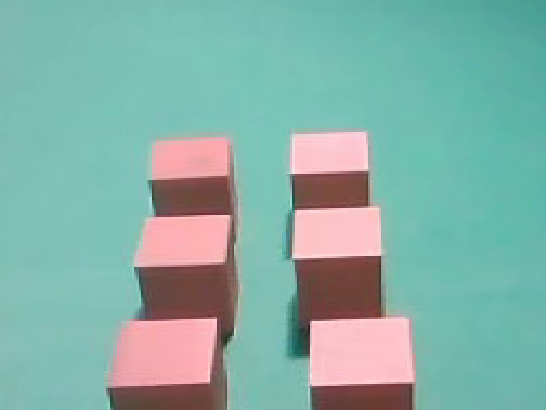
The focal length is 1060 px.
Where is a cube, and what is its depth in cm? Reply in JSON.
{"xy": [360, 369], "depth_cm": 28.9}
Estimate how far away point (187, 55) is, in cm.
51.6
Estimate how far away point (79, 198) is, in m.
0.413
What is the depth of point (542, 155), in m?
0.430
